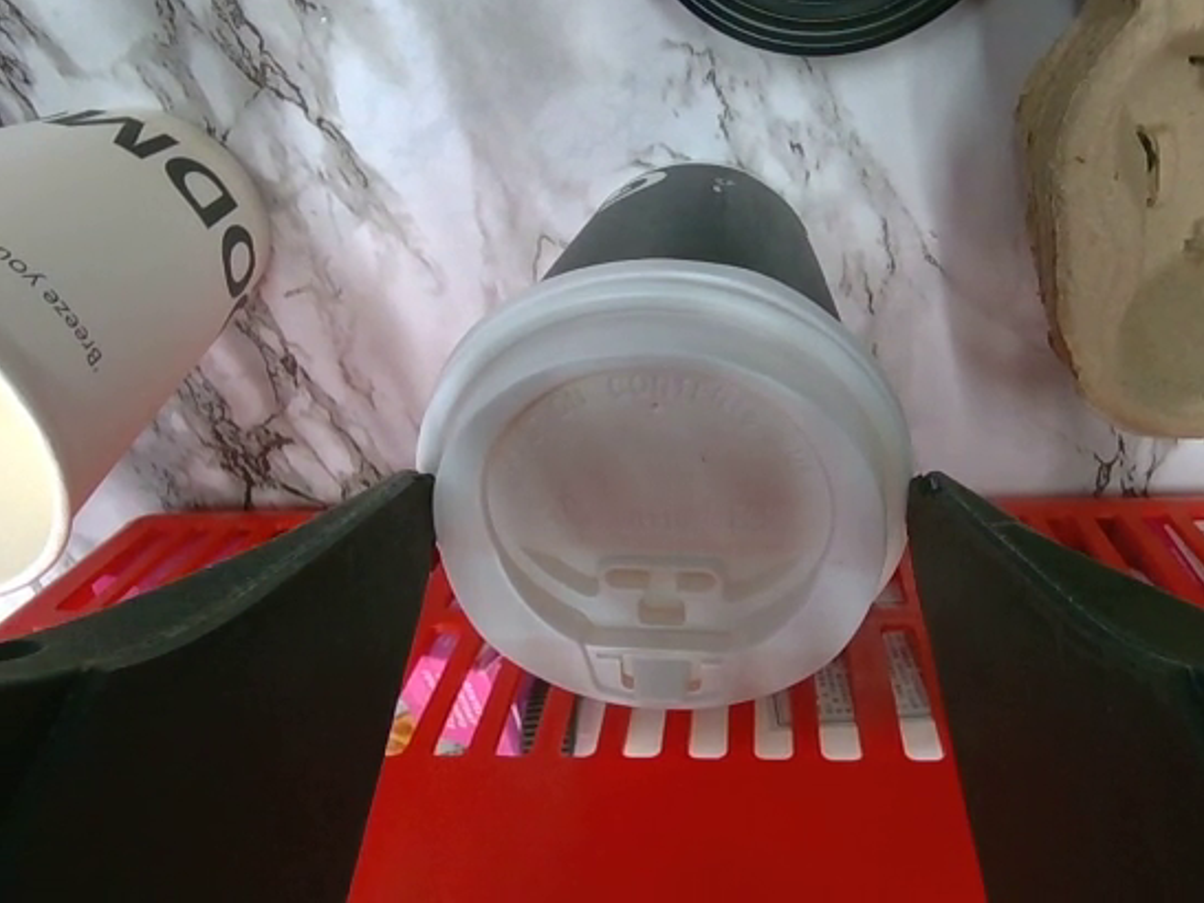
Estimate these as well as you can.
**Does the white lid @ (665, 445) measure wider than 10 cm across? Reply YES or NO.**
NO

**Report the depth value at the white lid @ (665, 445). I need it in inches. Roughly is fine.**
approx. 6 in

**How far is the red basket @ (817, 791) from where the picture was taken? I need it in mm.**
approx. 182 mm

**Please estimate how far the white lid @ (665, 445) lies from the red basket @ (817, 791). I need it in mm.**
approx. 91 mm

